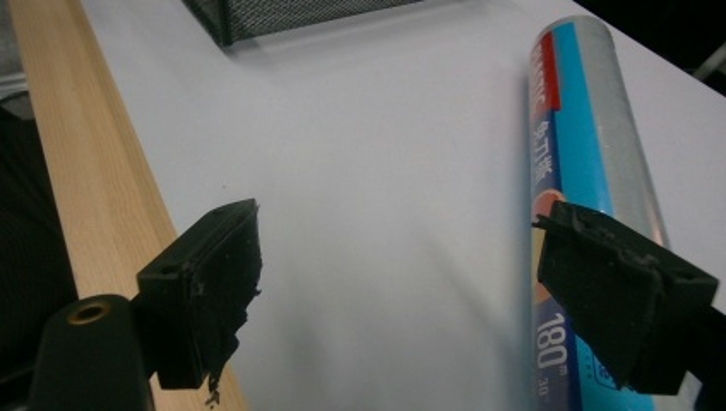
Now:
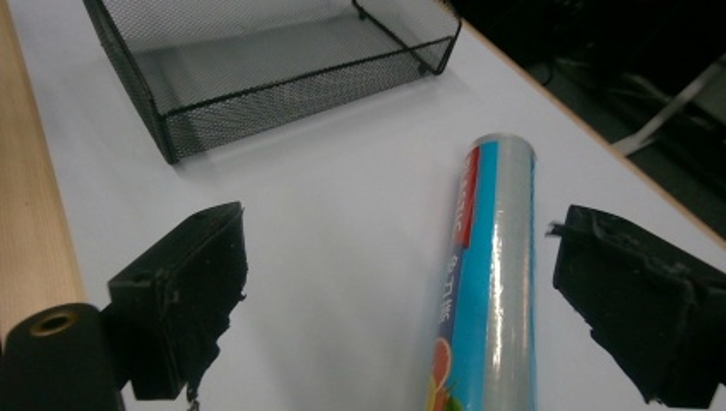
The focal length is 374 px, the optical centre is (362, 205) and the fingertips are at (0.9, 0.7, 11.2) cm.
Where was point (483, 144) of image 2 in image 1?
[556, 28]
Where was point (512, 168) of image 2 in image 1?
[594, 43]
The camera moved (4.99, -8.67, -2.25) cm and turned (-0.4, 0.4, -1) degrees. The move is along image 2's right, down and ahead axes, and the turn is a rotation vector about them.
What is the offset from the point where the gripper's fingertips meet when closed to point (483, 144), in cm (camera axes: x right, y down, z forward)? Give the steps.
Same point in image 1: (556, 28)
Lens distortion: small
Without the rotation = (556, 28) rotated by (0.4, -0.4, 1) degrees = (556, 29)
Shift in y = 29 − 144 = -115 px
Pixels from centre = 29 − 205 = -176 px
Depth = (focal length × move down − pixels from centre × move ahead) / shift = (374 × (-8.67) − (-176) × (-2.25)) / (-115) = (-3242.58 − 396) / (-115) = -3638.58 / (-115) = 31.6 cm
Right of the camera = (x − centre x) × depth / focal length = (483 − 362) × 31.6 / 374 = 10.2 cm
Down from the camera = (y − centre y) × depth / focal length = (144 − 205) × 31.6 / 374 = -5.2 cm
Offset = (right, down, depth) − fingertips = (10.2, -5.2, 31.6) − (0.9, 0.7, 11.2) = (9.3, -5.9, 20.4) cm
Is that point where the fingertips would close? no
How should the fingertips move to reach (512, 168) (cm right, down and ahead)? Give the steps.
Same point in image 1: (594, 43)
Lens distortion: small
Without the rotation = (594, 43) rotated by (0.4, -0.4, 1) degrees = (594, 45)
Shift in y = 45 − 168 = -123 px
Pixels from centre = 45 − 205 = -160 px
Depth = (focal length × move down − pixels from centre × move ahead) / shift = (374 × (-8.67) − (-160) × (-2.25)) / (-123) = (-3242.58 − 360) / (-123) = -3602.58 / (-123) = 29.3 cm
Right of the camera = (x − centre x) × depth / focal length = (512 − 362) × 29.3 / 374 = 11.8 cm
Down from the camera = (y − centre y) × depth / focal length = (168 − 205) × 29.3 / 374 = -2.9 cm
Offset = (right, down, depth) − fingertips = (11.8, -2.9, 29.3) − (0.9, 0.7, 11.2) = (10.9, -3.6, 18.1) cm
Is that point where the fingertips would close? no
